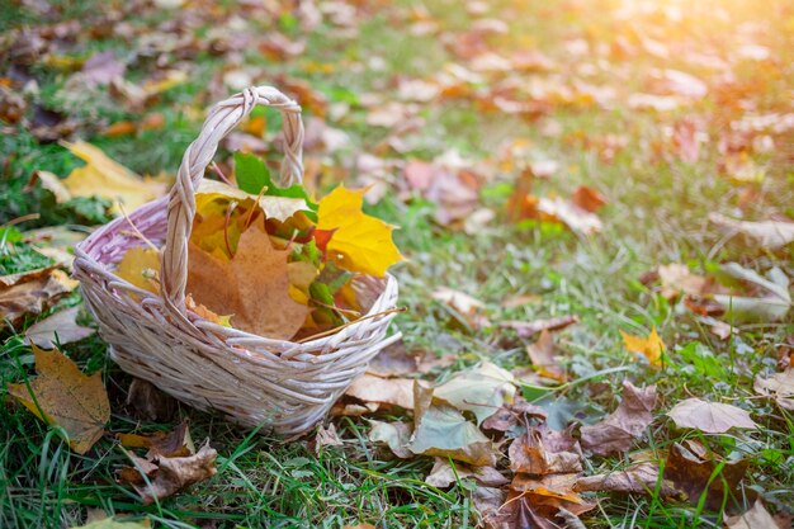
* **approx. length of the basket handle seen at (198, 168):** 0.187m
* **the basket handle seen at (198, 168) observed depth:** 0.720m
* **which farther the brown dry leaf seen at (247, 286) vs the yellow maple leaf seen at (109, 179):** the yellow maple leaf
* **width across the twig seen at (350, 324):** 0.003m
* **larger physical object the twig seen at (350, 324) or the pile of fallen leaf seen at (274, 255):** the pile of fallen leaf
